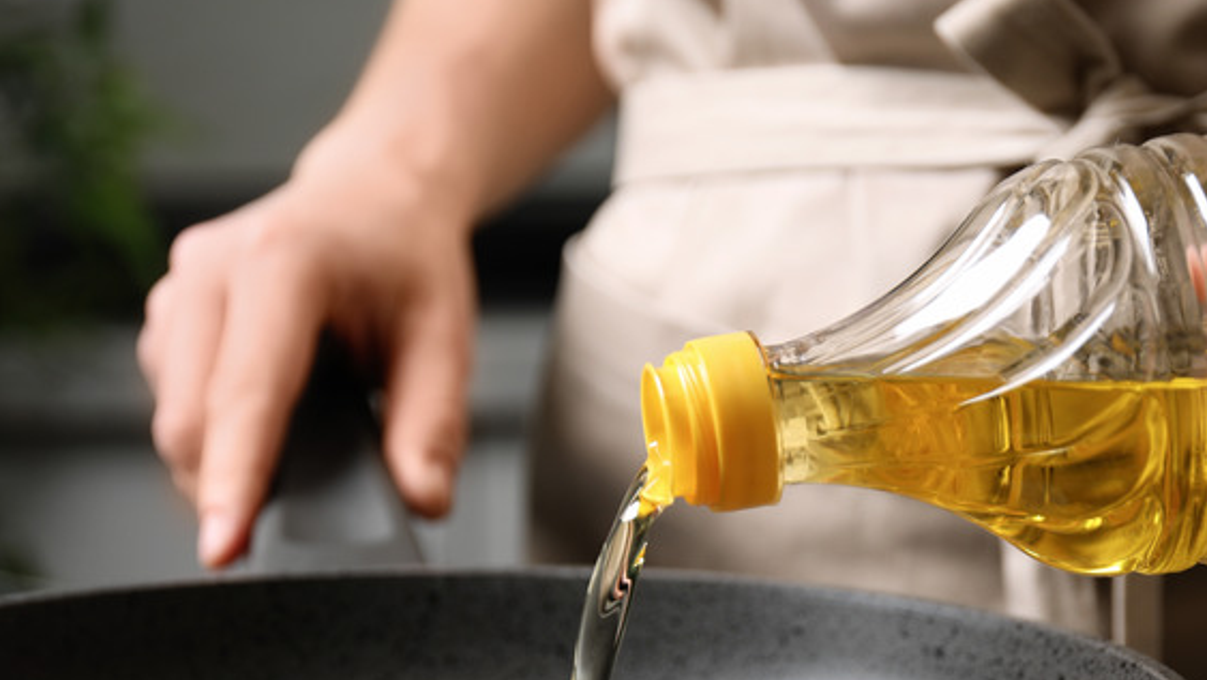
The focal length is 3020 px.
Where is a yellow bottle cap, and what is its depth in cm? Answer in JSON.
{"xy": [712, 425], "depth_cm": 55.8}
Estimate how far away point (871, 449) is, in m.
0.59
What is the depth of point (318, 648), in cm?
73.8
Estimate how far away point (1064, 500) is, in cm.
59.6
